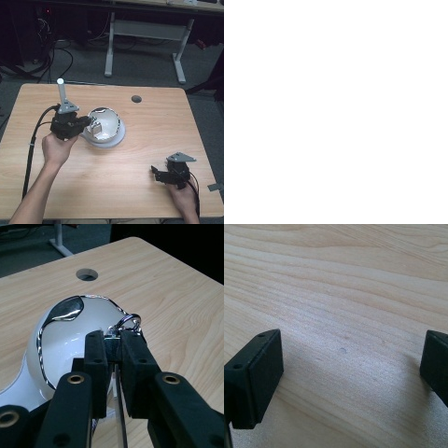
camera-to-point column 151, row 392 minus camera-to-point column 212, row 431 in inches? 1.0 inches.
Between point column 56, row 397 and point column 141, row 362, which is further from where the shot was taken? Point column 141, row 362.
From this vantage point, how far off is point column 146, row 388 in inches? 3.1 inches.
Quick check: how far is point column 70, row 425 from point column 151, row 392 in inches? 1.4 inches.
